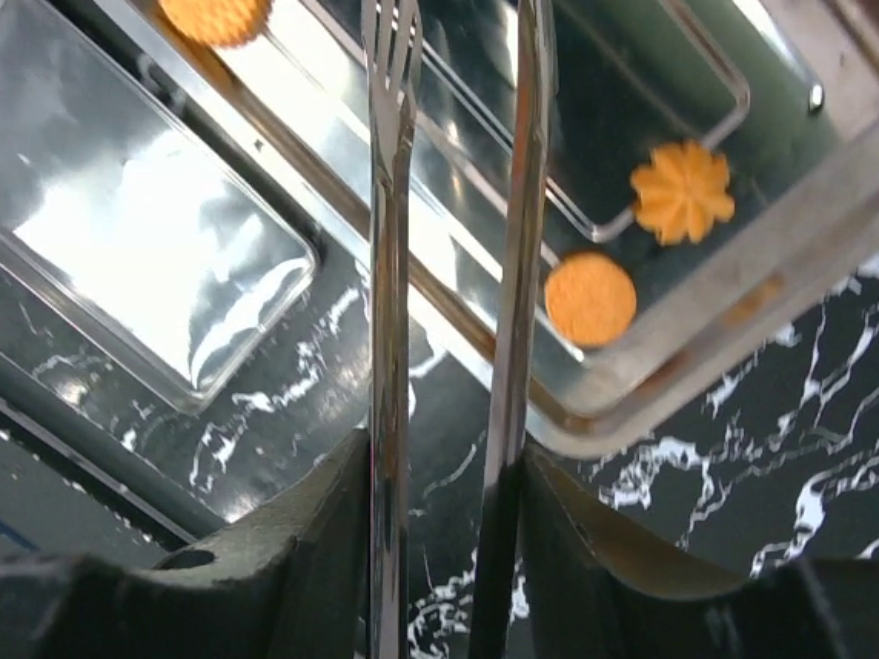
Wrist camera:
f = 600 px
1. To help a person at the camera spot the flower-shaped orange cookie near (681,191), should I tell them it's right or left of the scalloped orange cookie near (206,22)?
Right
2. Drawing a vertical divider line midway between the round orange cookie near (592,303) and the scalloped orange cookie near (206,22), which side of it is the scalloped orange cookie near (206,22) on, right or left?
Left
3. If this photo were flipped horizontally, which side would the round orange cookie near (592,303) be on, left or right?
Left
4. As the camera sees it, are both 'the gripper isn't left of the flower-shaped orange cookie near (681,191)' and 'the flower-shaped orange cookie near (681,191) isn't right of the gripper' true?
No
